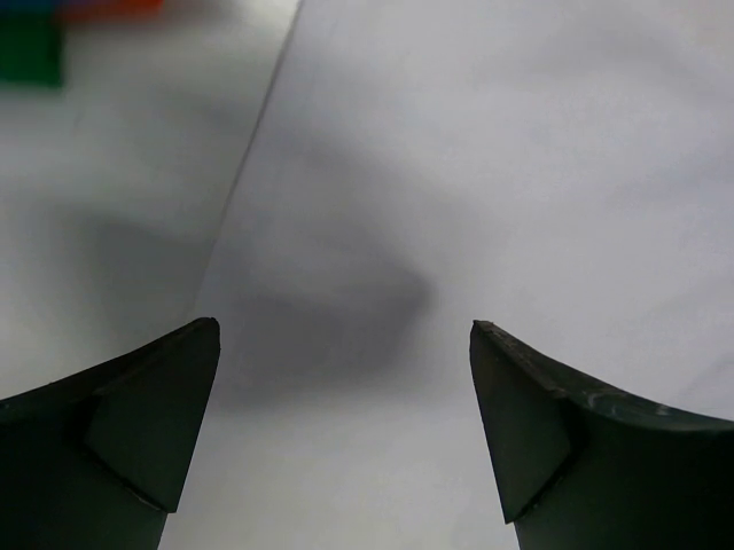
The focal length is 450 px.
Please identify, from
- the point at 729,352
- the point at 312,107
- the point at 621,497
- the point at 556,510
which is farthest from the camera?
the point at 729,352

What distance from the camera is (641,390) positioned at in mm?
224

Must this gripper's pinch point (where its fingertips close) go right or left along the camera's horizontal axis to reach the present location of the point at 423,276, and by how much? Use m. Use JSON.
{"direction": "right", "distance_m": 0.031}

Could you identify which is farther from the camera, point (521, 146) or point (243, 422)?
point (243, 422)

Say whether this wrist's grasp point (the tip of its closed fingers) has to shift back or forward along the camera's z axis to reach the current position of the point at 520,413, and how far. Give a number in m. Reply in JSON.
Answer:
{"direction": "back", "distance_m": 0.047}

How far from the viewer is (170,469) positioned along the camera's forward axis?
114 mm

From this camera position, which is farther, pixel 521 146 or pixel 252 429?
pixel 252 429

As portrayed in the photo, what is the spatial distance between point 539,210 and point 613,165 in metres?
0.032

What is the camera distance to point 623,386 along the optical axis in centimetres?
22.1

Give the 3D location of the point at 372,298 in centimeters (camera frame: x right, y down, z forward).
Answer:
(0.5, 0.7, 17.7)

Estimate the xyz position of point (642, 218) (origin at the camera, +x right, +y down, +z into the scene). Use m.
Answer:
(0.116, -0.025, 0.182)

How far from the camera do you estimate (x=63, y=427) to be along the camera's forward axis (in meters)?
0.073

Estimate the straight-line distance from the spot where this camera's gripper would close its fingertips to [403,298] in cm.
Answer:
3.9

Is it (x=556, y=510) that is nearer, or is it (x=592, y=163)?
(x=556, y=510)

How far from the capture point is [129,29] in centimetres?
12.7

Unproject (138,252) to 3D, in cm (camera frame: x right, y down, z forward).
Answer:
(-7.6, -0.9, 15.4)

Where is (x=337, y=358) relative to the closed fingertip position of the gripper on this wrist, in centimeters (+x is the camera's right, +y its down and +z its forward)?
(-0.3, 1.6, 3.6)

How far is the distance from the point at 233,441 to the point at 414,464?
8.8 centimetres

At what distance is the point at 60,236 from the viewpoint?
0.148m

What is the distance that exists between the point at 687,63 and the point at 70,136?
0.209m

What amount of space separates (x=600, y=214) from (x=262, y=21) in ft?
0.468

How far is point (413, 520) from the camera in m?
0.236

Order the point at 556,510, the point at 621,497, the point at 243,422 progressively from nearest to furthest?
1. the point at 621,497
2. the point at 556,510
3. the point at 243,422

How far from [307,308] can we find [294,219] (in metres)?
0.036

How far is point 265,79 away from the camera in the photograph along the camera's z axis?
0.455 ft

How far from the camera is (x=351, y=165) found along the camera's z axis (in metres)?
0.154
